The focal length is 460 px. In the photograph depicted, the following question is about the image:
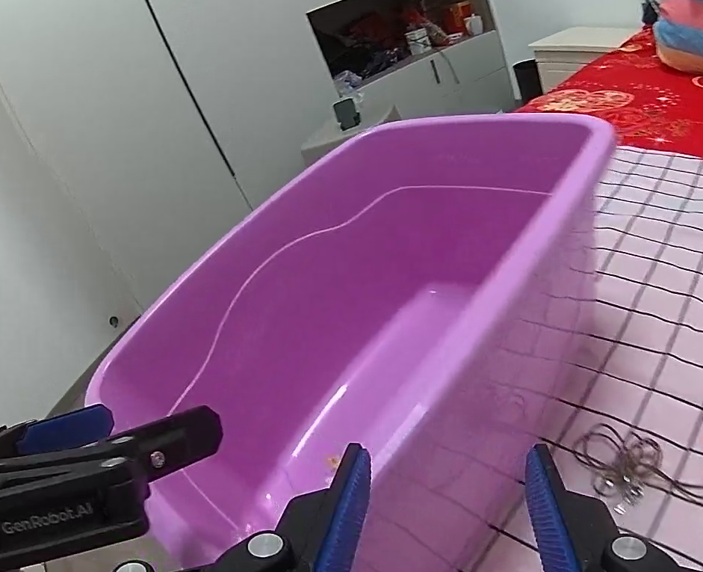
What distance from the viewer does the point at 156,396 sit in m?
0.321

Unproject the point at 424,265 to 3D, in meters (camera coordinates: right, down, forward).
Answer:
(0.077, -0.022, 0.487)

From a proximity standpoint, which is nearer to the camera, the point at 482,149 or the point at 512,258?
the point at 512,258

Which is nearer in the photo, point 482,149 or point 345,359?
point 482,149

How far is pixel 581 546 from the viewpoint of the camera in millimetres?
70

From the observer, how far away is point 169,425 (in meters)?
0.147

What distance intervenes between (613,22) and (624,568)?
2.223 meters

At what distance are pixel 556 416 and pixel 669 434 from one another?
0.090 meters

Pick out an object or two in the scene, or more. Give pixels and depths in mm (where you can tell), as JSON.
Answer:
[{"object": "wire chain", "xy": [624, 460]}, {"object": "purple tub", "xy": [563, 194], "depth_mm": 216}]

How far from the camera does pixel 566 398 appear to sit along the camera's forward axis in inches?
12.87

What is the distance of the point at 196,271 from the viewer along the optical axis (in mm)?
343

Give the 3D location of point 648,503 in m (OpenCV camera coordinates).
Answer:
(0.194, 0.143, 0.233)

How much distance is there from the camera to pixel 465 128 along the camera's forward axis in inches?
14.34

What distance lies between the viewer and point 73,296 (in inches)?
71.55

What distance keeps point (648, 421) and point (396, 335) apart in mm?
260

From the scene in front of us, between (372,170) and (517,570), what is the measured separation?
14.30 inches

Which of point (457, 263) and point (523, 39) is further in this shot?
point (523, 39)

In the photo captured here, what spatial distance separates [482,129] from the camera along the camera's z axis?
13.89 inches
